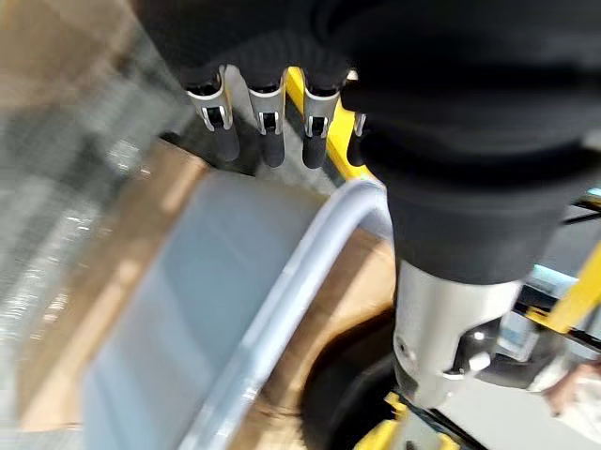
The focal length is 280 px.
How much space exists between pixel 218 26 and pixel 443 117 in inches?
2.47

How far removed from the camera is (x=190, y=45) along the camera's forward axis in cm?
8.4

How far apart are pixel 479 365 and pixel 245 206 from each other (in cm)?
30.2

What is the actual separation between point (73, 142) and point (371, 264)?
477 mm

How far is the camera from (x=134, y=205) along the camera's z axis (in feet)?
1.648

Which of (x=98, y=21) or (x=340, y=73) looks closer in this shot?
(x=340, y=73)

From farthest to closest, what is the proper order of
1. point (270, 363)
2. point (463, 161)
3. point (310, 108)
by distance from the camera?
point (270, 363), point (310, 108), point (463, 161)

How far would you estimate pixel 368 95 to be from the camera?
6.6cm

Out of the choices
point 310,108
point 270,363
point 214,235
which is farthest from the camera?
point 214,235

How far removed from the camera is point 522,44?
0.153 feet

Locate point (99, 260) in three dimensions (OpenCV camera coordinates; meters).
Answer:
(-0.363, 0.049, 0.491)

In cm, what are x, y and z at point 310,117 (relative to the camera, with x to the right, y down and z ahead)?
(0.1, -5.6, 13.8)

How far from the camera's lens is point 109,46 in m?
0.417

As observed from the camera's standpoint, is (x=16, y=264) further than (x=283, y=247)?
Yes

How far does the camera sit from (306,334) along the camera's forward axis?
0.275 meters

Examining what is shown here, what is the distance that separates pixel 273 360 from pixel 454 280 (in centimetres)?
20.6

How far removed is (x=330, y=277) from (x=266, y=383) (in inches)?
4.71

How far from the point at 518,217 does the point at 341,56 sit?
5.7cm

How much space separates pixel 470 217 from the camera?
0.070m

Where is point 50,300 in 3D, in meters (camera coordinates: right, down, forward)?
(-0.442, 0.118, 0.481)

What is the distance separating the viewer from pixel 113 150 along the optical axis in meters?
0.466

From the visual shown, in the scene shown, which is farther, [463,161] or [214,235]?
[214,235]

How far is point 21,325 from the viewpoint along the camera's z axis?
46.4 cm
